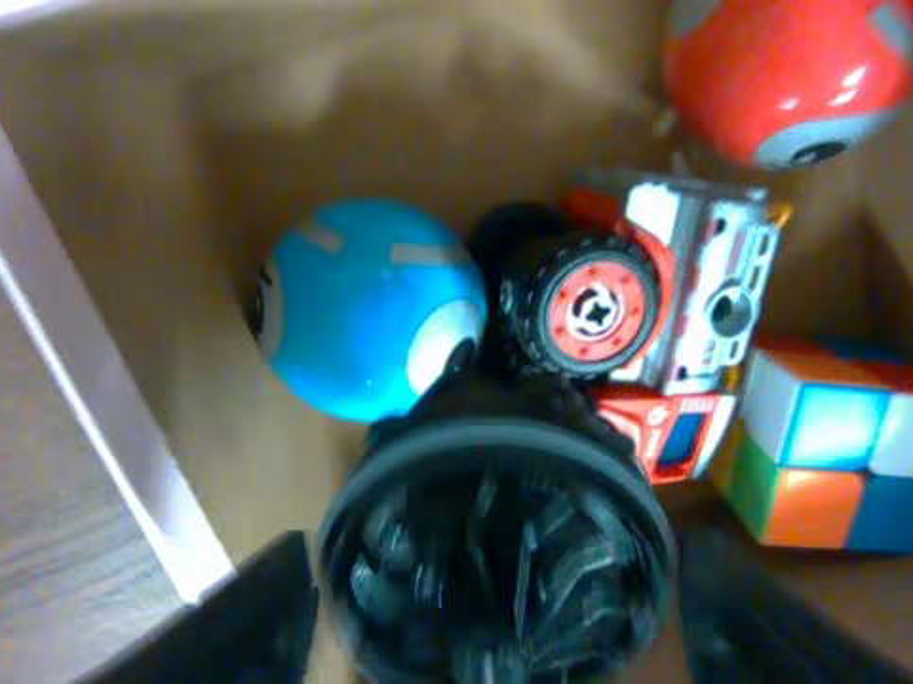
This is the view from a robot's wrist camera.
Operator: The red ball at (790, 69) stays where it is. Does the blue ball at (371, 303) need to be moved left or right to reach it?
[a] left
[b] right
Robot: [b] right
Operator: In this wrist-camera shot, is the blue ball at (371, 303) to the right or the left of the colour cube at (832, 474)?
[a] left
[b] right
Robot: [a] left
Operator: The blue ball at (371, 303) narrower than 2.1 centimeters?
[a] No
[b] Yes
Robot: [a] No
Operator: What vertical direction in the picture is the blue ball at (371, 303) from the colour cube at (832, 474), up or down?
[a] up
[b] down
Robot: [a] up
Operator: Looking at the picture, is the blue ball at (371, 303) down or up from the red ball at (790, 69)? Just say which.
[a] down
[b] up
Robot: [a] down
